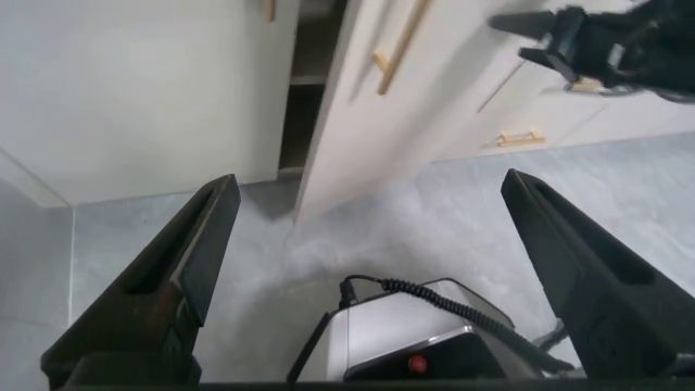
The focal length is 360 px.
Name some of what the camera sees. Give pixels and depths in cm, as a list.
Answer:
- grey tiled floor (434, 228): 97.5 cm

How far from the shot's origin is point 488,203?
1.055 meters

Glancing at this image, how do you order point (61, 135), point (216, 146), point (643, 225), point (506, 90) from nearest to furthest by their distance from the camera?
point (61, 135)
point (216, 146)
point (506, 90)
point (643, 225)

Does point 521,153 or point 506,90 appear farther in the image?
point 521,153

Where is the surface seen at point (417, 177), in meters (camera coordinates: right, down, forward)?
(0.194, -0.065, 1.021)

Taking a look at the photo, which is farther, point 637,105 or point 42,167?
point 637,105

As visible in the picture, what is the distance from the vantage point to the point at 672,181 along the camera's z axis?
4.422ft

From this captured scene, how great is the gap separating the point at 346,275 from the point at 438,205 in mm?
335

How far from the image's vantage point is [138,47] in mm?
400

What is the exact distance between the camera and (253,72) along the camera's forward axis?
487 millimetres

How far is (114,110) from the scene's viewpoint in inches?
18.74

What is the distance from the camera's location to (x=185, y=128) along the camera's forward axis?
55.3 cm

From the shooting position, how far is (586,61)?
369mm

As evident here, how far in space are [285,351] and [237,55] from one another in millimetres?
600

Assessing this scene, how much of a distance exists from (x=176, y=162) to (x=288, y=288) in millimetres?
368

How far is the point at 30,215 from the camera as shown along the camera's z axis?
1.908ft

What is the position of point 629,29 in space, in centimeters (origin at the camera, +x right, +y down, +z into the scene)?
(25.9, -15.8, 33.0)

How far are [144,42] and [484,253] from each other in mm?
909
